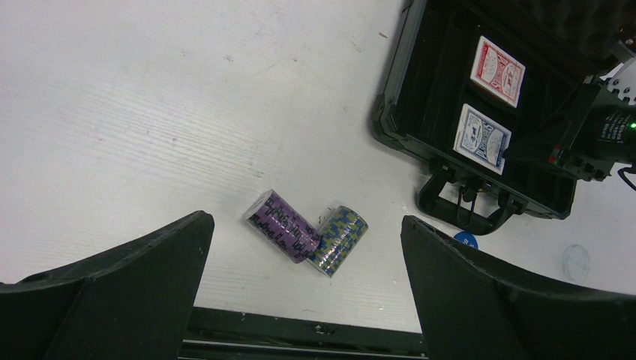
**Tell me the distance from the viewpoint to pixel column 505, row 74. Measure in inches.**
17.3 inches.

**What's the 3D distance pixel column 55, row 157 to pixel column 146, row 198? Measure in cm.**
7.8 centimeters.

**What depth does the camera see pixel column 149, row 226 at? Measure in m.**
0.295 meters.

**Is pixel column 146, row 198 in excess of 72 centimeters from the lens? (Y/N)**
N.

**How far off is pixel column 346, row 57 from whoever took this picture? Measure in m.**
0.379 meters.

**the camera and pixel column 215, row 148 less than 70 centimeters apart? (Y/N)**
Y.

